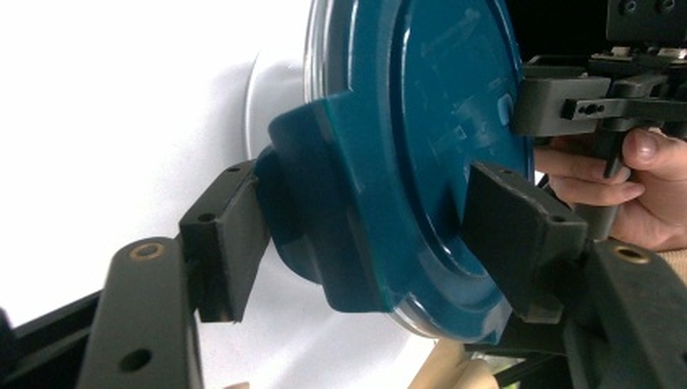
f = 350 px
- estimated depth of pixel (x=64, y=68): 10.7 centimeters.
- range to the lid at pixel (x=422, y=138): 10.7 centimeters.
